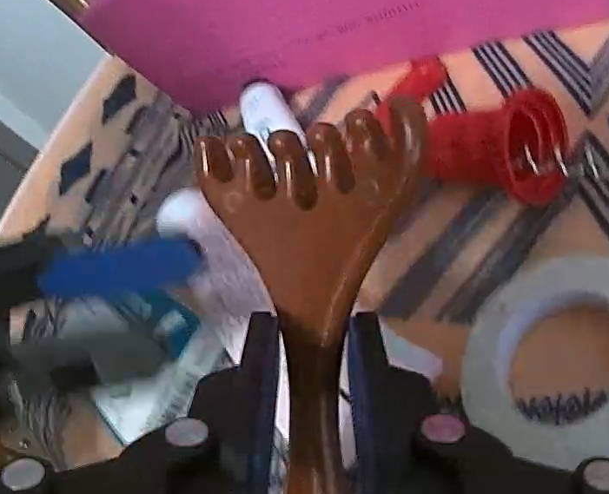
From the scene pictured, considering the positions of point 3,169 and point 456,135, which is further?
point 3,169

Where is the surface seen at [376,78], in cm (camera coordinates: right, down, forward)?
(3.5, -8.1, 24.8)

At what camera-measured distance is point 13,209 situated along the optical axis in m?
0.535

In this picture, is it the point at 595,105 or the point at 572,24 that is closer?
the point at 595,105

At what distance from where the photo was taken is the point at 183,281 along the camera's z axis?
6.57 inches

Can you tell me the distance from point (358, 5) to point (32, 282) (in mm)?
173

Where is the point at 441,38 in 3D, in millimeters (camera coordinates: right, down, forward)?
(61, -91, 218)

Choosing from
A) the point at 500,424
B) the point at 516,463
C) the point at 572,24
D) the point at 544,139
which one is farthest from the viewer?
the point at 572,24

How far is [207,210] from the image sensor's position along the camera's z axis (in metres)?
0.229

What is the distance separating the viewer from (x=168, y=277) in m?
0.166

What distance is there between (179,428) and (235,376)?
0.061ft

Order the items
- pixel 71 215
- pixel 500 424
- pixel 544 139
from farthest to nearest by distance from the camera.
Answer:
pixel 71 215, pixel 544 139, pixel 500 424

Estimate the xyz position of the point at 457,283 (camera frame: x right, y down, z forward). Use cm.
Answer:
(4.9, 1.2, 16.7)

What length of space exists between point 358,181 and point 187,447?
6.8cm

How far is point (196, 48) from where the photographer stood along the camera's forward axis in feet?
0.907

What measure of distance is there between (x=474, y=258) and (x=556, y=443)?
0.070 m

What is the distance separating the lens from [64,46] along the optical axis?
94.9cm

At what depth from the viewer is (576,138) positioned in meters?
0.161

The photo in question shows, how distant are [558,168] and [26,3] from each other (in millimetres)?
1022

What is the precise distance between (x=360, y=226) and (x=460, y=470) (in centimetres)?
6.1

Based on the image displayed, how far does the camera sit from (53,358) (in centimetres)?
11.2

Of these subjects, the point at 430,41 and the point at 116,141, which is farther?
the point at 116,141

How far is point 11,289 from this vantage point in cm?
17.1
